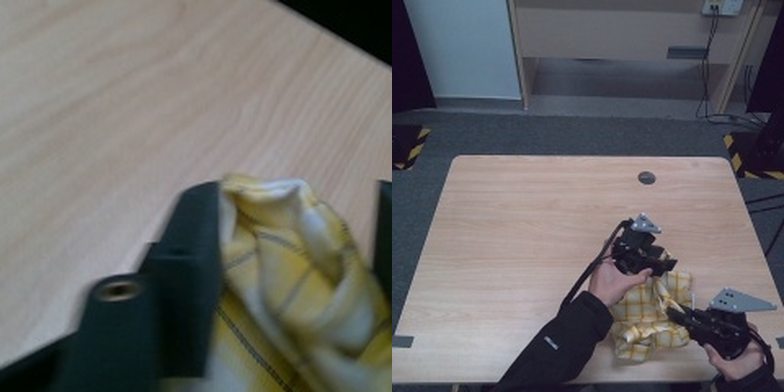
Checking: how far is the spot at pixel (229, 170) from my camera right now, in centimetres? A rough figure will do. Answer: 25
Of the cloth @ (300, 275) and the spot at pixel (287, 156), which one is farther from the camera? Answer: spot at pixel (287, 156)
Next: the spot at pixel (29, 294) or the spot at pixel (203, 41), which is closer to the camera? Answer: spot at pixel (29, 294)
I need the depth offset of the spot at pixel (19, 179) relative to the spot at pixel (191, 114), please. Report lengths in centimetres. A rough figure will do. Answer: -4
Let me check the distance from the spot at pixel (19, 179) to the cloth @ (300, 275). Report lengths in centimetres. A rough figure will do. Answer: 16
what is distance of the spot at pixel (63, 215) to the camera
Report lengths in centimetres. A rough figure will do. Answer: 22
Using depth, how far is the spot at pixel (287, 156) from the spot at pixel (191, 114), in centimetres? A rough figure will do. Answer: 6
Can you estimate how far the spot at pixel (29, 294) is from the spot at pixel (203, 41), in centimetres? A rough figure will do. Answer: 20
